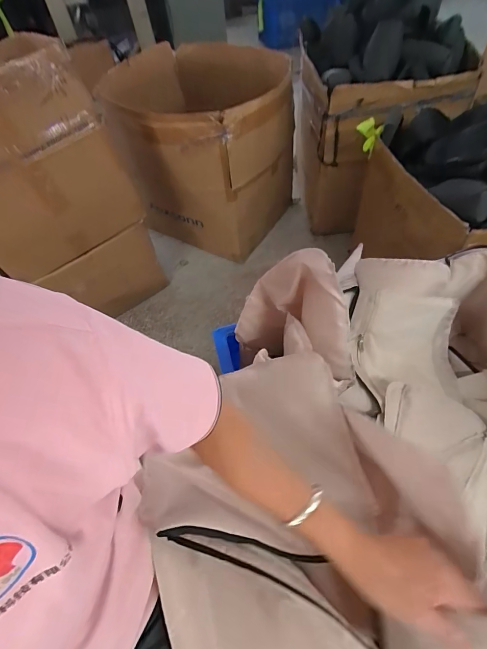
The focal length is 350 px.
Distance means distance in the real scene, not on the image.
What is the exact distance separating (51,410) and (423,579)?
353 millimetres

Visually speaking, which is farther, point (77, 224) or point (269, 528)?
point (77, 224)

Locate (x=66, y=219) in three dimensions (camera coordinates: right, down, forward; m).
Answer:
(-0.493, -0.291, 0.969)

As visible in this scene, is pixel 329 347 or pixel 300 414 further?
pixel 329 347

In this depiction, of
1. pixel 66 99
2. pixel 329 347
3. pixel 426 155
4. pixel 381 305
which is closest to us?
pixel 329 347

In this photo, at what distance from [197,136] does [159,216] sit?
0.493 meters

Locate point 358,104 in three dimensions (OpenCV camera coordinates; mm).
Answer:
(351, -669, 1062)

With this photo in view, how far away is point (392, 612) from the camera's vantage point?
325 mm

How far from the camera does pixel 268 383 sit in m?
0.514

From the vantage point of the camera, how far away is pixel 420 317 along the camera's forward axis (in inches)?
28.01

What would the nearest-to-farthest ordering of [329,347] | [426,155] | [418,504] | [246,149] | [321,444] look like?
[418,504] < [321,444] < [329,347] < [426,155] < [246,149]

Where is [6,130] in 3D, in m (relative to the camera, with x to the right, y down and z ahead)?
(-0.555, -0.454, 0.817)

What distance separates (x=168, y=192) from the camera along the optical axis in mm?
1321

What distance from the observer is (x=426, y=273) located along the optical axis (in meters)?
0.664

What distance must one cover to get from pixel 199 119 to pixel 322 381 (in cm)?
87.4

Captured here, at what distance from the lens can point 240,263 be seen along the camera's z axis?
1.442 meters

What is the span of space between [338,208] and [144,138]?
0.755m

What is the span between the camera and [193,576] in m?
0.394

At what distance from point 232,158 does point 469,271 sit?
735 millimetres

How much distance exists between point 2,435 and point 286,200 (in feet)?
5.286

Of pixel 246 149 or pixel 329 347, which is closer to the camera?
pixel 329 347

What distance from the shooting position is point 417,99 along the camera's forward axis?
3.445 ft

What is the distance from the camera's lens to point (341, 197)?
4.375 ft
